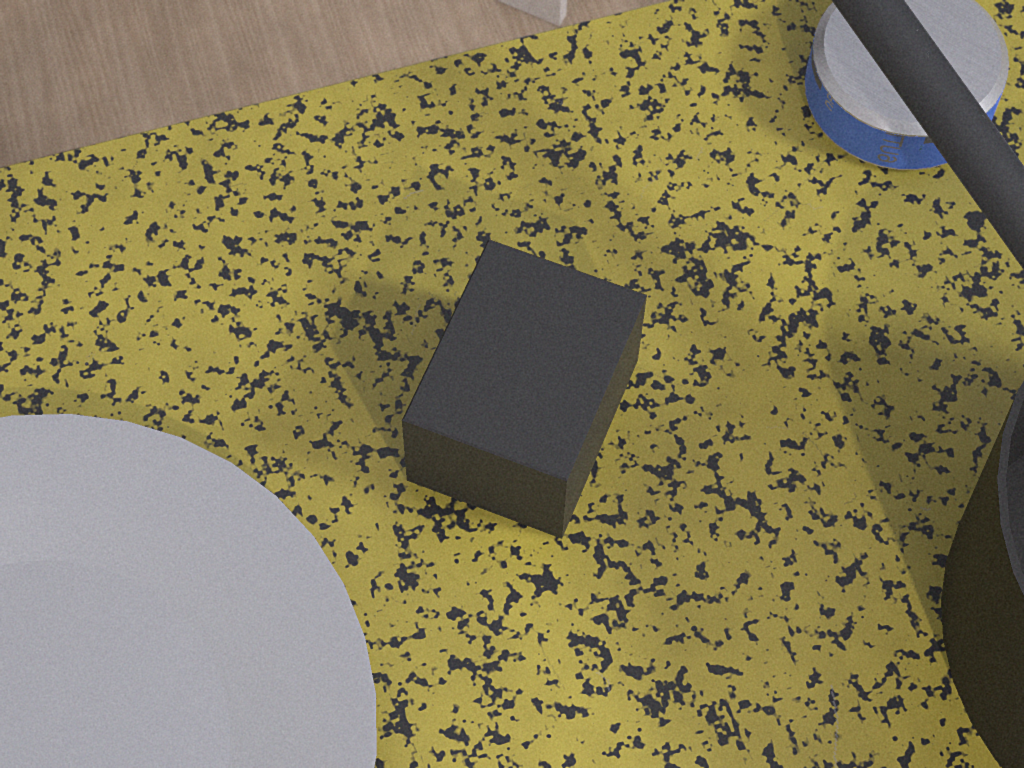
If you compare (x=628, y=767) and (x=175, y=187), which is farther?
(x=175, y=187)

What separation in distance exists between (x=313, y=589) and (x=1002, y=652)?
25.9 cm

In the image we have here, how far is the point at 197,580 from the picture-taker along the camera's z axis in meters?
0.806

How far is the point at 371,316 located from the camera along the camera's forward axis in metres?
0.870

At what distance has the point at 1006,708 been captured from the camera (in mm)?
750

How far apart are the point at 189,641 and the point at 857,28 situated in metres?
0.347

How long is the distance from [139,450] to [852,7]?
327 millimetres

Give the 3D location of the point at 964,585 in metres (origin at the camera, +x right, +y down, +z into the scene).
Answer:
(0.168, 0.075, 0.766)

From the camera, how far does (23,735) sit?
781 millimetres

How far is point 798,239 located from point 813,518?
0.131 metres

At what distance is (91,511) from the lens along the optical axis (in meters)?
0.817

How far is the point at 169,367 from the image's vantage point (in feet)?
2.815

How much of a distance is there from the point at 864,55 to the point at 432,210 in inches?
7.82

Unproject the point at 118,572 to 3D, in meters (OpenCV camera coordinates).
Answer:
(-0.155, 0.074, 0.812)

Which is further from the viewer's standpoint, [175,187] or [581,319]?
[175,187]

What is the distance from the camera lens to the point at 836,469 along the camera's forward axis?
0.840 meters

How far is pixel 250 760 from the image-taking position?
2.543ft

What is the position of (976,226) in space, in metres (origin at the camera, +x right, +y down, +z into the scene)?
(0.201, -0.068, 0.894)

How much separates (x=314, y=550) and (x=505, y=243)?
17.0 cm

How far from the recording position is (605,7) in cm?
191.0

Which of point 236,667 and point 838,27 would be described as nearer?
point 236,667
